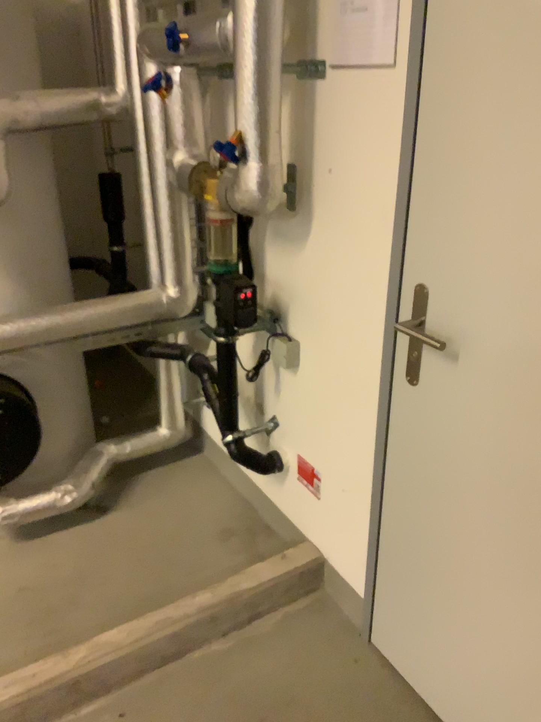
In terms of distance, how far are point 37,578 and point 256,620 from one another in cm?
73

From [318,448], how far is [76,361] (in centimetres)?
109

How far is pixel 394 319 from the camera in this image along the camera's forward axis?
4.39 feet

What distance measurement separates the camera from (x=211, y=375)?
2.00 meters

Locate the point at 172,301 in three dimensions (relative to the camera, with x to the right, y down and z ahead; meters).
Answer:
(-0.34, -0.18, 2.12)

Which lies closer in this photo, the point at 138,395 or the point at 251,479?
the point at 251,479

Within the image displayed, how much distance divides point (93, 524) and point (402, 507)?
123 centimetres

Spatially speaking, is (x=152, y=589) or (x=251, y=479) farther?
(x=251, y=479)

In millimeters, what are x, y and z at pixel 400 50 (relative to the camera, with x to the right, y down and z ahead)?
(253, -584, 1173)

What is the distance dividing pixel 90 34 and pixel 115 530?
2179mm

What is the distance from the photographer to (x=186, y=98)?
5.56 feet

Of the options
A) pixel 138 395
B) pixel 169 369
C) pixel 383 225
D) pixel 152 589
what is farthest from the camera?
pixel 138 395

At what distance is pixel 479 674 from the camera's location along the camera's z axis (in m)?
1.34

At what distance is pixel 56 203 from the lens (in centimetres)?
218

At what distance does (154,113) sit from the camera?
190 centimetres

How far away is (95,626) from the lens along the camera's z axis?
179 centimetres

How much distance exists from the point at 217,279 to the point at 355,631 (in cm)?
109

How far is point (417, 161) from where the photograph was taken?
1178 millimetres

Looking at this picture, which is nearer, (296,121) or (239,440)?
(296,121)

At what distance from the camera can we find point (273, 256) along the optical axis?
5.80ft

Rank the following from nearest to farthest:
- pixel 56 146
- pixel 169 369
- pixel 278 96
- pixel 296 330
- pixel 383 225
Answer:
1. pixel 383 225
2. pixel 278 96
3. pixel 296 330
4. pixel 169 369
5. pixel 56 146

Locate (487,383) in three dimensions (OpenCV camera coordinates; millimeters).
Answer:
(412, 57, 1144)

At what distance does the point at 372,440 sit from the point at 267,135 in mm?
791
